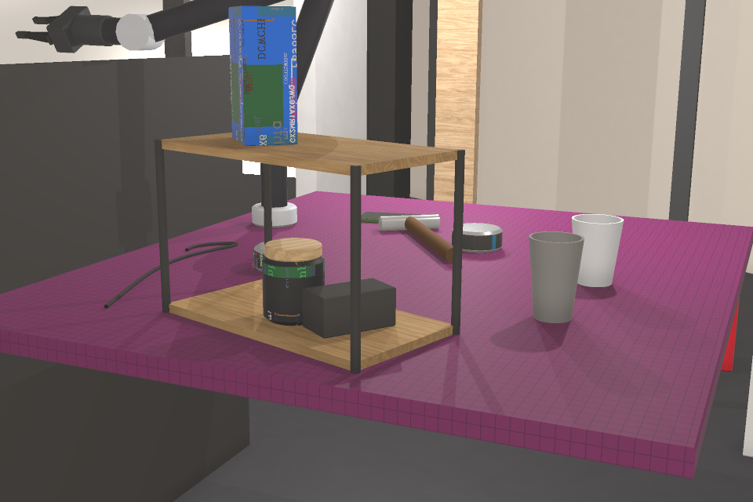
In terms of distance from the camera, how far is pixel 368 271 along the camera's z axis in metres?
1.452

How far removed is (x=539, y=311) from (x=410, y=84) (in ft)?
9.674

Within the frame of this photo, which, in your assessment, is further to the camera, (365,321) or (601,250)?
(601,250)

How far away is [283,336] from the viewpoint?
110.9cm

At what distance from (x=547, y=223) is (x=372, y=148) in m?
0.779

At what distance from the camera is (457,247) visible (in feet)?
3.708

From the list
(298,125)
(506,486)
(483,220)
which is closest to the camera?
(483,220)

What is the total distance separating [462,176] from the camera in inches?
43.75

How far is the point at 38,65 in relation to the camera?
5.302ft

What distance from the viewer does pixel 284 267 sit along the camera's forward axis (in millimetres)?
1128

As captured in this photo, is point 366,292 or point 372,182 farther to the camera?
point 372,182

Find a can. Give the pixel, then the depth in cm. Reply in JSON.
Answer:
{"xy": [481, 238], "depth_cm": 156.9}

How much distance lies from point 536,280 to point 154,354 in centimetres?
47.7

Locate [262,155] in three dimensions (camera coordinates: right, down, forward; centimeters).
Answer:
(-12.8, -10.7, 106.9)

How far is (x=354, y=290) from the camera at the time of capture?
100.1cm

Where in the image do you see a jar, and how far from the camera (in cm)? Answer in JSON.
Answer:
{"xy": [289, 277], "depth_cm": 113.0}

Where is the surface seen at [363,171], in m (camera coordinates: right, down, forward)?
(-0.013, -0.083, 0.987)

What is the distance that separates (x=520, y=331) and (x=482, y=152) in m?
4.287

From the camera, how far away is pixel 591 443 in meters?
0.883
